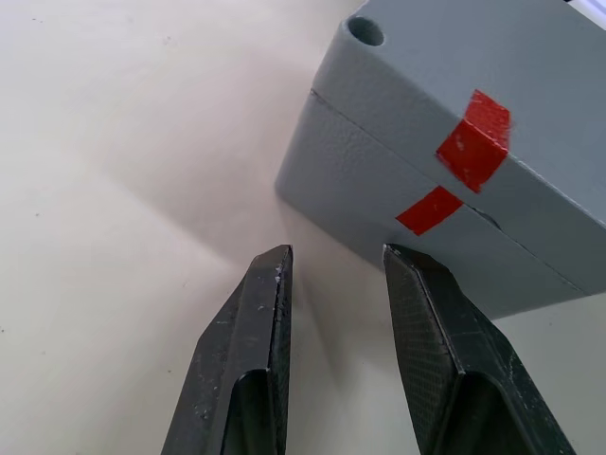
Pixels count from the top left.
The spot at (429, 153) appears at a camera distance of 6.8 centimetres.
The estimated depth of the lid located at (472, 85) from the camera is 6.5 centimetres.
The depth of the spot at (371, 74) is 6.2 centimetres.
Judging by eye, the spot at (403, 117) is 6.5 centimetres from the camera.
The estimated distance from the spot at (435, 237) to the lid located at (472, 85) is 3.3 centimetres.
Along the camera's viewing axis, the spot at (481, 124) is 6.1 centimetres out.
